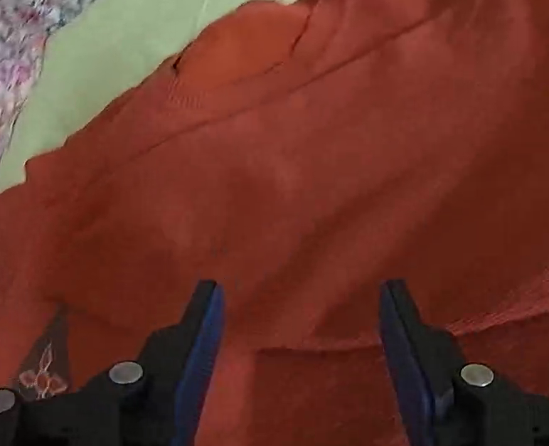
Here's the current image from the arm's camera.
**Let me know whether the rust-orange knitted sweater seen at 374,151 is farther from the camera than 100 millimetres. True or false?**
true

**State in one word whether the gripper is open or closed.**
Open

**Compute the depth of the spot at pixel 45,58 in camera coordinates.**
602 millimetres

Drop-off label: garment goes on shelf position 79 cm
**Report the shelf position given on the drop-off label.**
The label gives the shelf position as 79 cm.

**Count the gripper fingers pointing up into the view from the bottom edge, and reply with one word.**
Two

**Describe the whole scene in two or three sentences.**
A rust-orange garment with a ribbed neckline is spread across most of the view. Pale green fabric shows behind it at the top left, along with a patch of multicoloured patterned material in the corner. Two dark gripper fingers reach in from the bottom edge.

